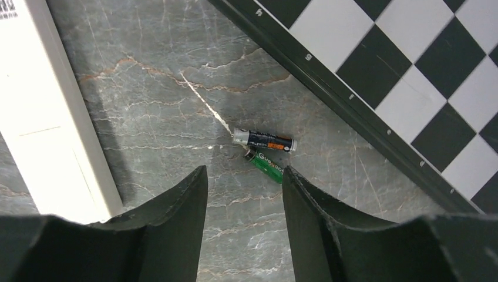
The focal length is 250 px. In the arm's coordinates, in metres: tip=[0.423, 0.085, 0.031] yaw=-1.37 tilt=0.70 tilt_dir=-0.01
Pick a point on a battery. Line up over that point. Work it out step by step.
Battery: at (246, 137)
Where the gripper would land: (240, 160)
Error right in the image ≈ 0.002 m
Error up in the image ≈ 0.017 m
Image right, in the arm's axes = (cos(yaw), sin(yaw)) = (cos(-1.37), sin(-1.37)) = (0.199, -0.980)
Image up, in the arm's axes = (-sin(yaw), cos(yaw)) = (0.980, 0.199)
Move = error right · image right + error up · image up = 0.002 · (0.199, -0.980) + 0.017 · (0.980, 0.199) = (0.017, 0.001) m
Goal = tip + move = (0.423, 0.085) + (0.017, 0.001) = (0.440, 0.086) m
Length of the move = √(0.017² + 0.001²) = 0.017 m
Lined up already (within 0.02 m)? 0.017 < 0.02, so yes
